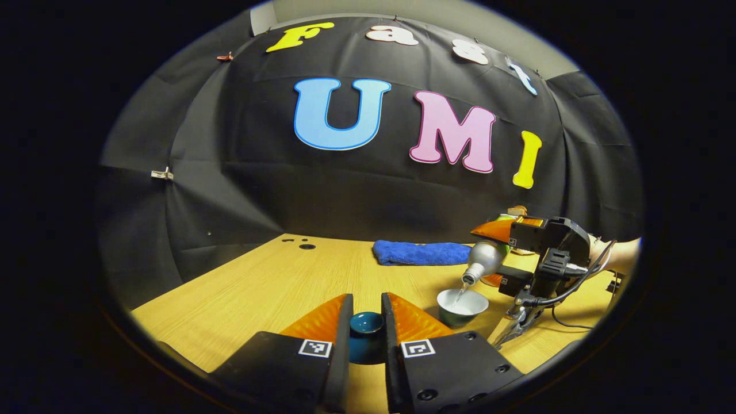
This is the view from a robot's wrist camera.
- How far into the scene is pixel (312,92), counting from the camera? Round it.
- Close to 49 cm.
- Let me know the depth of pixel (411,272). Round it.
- Estimated at 43 cm.
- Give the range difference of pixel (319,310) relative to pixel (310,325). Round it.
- Roughly 2 cm farther from the camera.
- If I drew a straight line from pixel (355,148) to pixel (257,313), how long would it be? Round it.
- Around 57 cm.
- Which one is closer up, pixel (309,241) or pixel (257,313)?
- That's pixel (257,313).
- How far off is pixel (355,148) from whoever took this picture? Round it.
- It's about 57 cm away.
